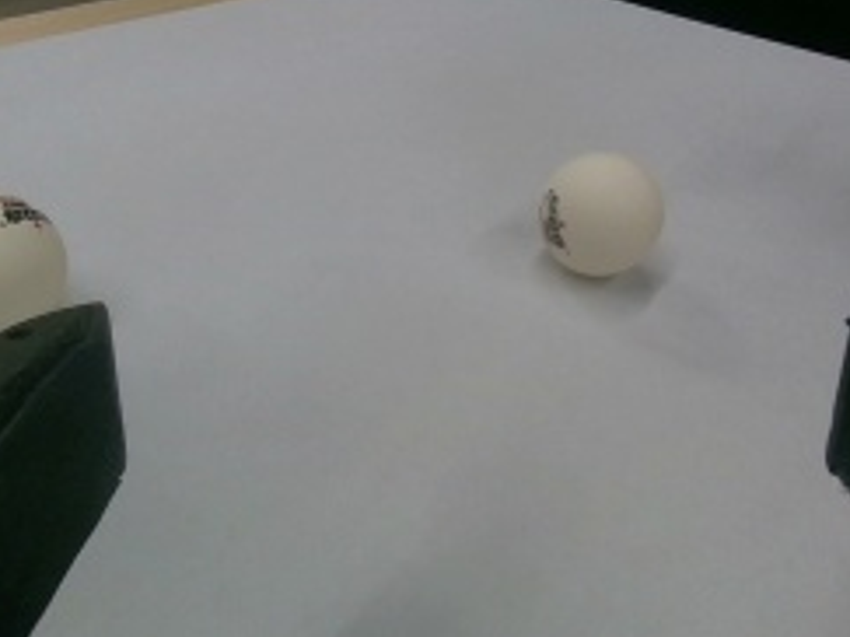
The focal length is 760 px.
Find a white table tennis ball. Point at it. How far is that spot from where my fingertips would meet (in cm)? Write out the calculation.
Where the fingertips would meet: pixel (460, 334), depth ≈ 11.4 cm
White table tennis ball: pixel (603, 197), depth ≈ 23.1 cm
Forward = object depth − fingertip depth = 23.1 − 11.4 = 11.7 cm
Right of the fingertips ≈ 5.4 cm
Down from the fingertips ≈ -3.4 cm
Total distance = √(forward² + right² + down²) = √(11.7² + 5.4² + (-3.4)²) = 13.3 cm
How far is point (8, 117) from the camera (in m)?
0.317
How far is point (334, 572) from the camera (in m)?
0.159
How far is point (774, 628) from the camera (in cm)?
15.7
